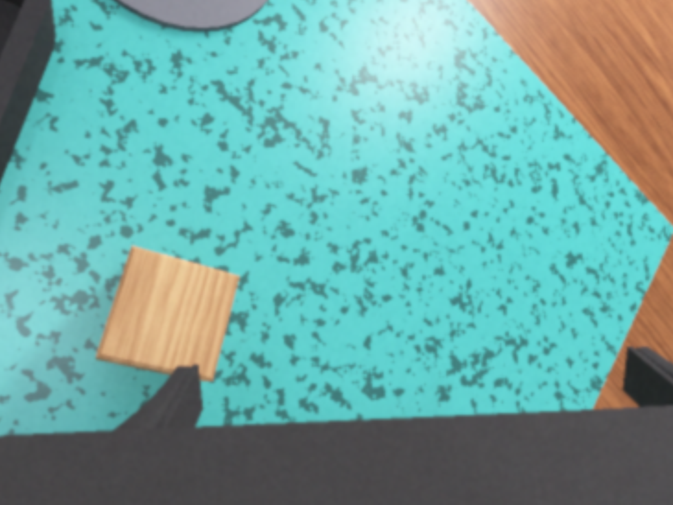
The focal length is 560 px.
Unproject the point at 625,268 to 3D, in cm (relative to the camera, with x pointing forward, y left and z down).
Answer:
(34.0, -17.8, 1.0)

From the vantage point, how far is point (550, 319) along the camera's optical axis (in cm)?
30.9

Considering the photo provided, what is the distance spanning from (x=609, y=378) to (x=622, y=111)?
17.7 cm

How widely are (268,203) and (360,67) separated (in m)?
0.093

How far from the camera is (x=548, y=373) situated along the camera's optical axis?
30.1cm

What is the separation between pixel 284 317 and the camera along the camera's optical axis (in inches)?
9.85

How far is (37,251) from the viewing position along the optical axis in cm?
21.8

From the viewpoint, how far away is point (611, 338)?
0.324 meters

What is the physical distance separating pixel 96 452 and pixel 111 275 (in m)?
0.176

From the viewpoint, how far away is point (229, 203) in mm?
251

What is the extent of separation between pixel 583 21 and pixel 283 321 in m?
0.290

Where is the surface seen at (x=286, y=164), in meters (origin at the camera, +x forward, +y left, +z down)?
(0.265, 0.023, -0.041)

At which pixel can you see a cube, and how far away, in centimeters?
(168, 314), 19.4 centimeters

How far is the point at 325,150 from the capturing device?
0.275 m

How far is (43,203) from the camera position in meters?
0.222
